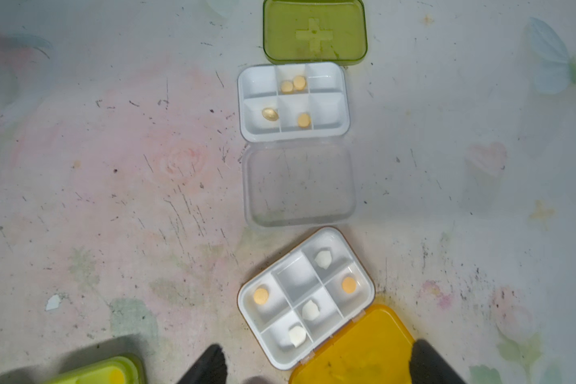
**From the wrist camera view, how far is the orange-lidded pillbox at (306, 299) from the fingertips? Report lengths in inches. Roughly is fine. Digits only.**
5

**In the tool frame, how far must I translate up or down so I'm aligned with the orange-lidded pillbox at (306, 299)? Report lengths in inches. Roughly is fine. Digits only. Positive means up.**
-3

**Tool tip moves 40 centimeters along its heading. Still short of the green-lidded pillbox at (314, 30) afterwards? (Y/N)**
N

